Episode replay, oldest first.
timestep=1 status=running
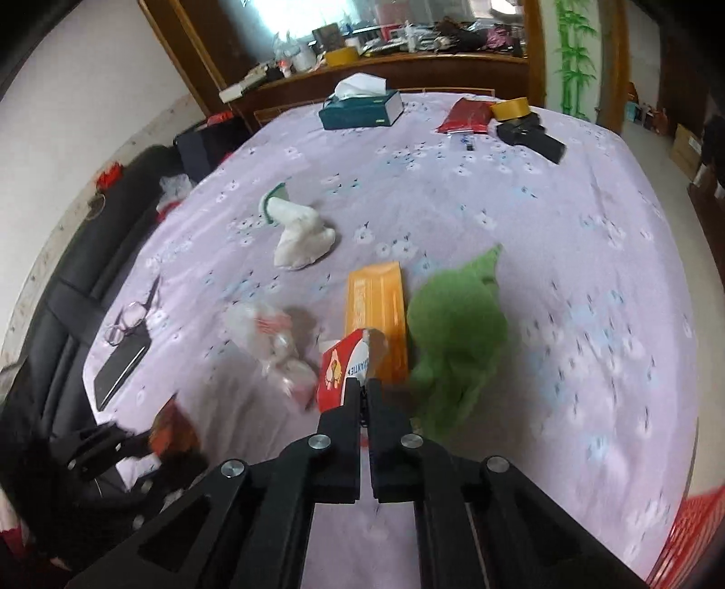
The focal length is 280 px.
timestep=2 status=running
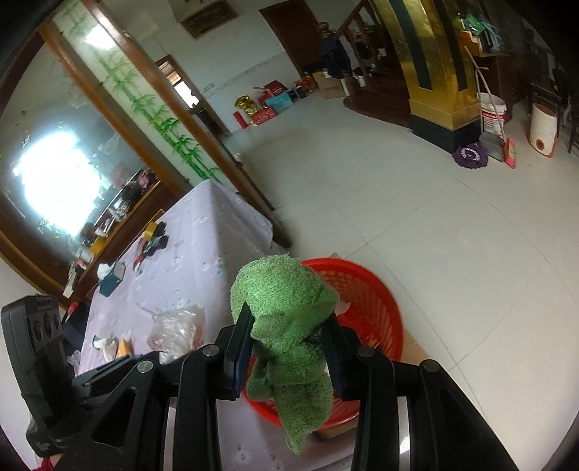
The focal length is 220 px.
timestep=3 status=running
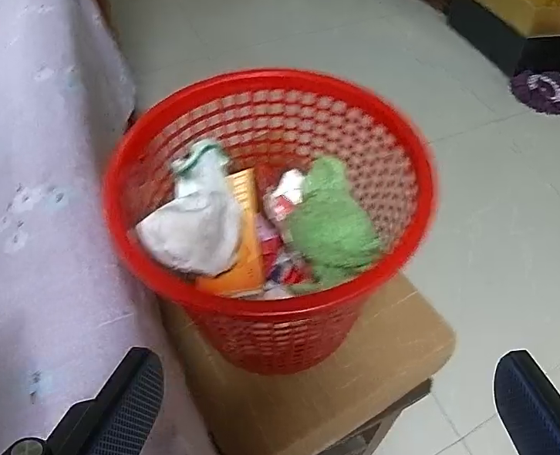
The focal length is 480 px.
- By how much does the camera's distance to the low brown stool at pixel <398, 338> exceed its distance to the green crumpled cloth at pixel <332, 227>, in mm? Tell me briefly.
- Close to 70 mm.
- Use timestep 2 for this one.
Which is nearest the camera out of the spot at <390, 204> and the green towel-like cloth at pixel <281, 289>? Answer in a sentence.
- The green towel-like cloth at pixel <281, 289> is closer.
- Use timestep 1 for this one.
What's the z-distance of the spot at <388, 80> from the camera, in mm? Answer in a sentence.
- The camera is 599 mm from the spot at <388, 80>.
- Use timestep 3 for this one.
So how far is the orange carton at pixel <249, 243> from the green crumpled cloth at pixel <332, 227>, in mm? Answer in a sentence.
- That's roughly 60 mm.
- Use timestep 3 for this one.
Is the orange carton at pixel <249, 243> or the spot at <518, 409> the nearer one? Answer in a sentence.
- I'd say the spot at <518, 409>.
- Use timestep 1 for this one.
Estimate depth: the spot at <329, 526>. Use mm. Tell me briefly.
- Around 160 mm.
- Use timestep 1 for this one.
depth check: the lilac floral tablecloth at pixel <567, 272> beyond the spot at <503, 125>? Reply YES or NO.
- NO
